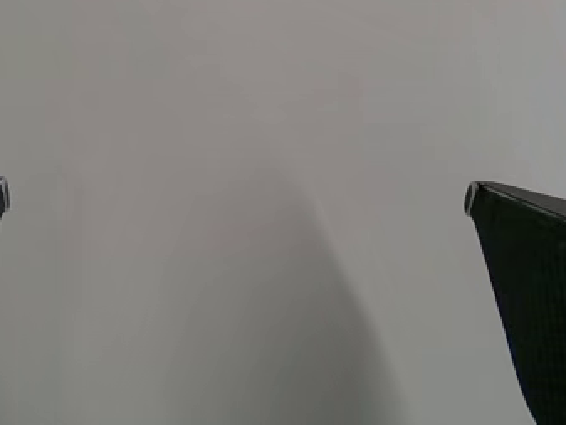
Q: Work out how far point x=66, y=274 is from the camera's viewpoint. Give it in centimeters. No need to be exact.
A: The depth is 11 cm.
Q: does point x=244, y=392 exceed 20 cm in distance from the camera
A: Nope
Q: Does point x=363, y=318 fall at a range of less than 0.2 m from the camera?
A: Yep
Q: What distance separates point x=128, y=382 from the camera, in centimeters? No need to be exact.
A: Depth: 10 cm.
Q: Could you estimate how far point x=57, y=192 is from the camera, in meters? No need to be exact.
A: Close to 0.12 m.
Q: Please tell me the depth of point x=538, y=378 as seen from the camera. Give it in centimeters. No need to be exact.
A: About 9 cm from the camera.
